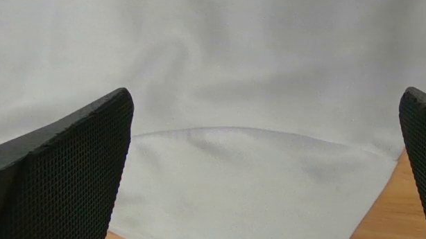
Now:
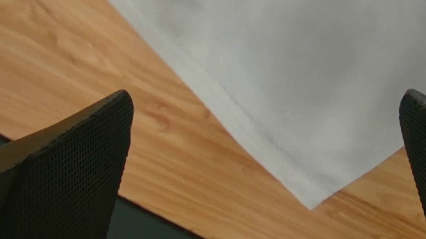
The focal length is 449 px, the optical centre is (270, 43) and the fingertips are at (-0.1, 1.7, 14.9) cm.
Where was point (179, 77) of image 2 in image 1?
out of view
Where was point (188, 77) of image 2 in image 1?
out of view
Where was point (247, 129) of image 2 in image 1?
out of view
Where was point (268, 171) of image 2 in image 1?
out of view
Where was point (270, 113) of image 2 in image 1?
out of view
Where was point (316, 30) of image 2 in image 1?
[234, 194]
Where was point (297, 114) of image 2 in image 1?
out of view
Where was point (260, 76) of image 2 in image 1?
[207, 236]
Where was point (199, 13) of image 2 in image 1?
[146, 205]
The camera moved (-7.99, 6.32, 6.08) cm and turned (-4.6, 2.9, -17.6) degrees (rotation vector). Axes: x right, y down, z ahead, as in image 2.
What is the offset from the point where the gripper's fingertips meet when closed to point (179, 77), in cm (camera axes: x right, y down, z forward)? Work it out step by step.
Same point in image 1: out of view, so can't triangulate
Depth by eye: about 23.2 cm
Right of the camera = (x - centre x) * depth / focal length = (179 - 270) * 23.2 / 449 = -4.7 cm
Down from the camera = (y - centre y) * depth / focal length = (77 - 43) * 23.2 / 449 = 1.8 cm
From the fingertips = (right, down, depth) - fingertips = (-4.7, 1.8, 23.2) - (-0.1, 1.7, 14.9) = (-4.6, 0.1, 8.3) cm
Between the fingers? no
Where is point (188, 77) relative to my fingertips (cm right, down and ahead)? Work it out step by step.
Same point in image 1: out of view, so can't triangulate
Depth by eye: about 23.1 cm
Right of the camera = (x - centre x) * depth / focal length = (188 - 270) * 23.1 / 449 = -4.2 cm
Down from the camera = (y - centre y) * depth / focal length = (77 - 43) * 23.1 / 449 = 1.7 cm
From the fingertips = (right, down, depth) - fingertips = (-4.2, 1.7, 23.1) - (-0.1, 1.7, 14.9) = (-4.1, 0.0, 8.2) cm
Between the fingers? no
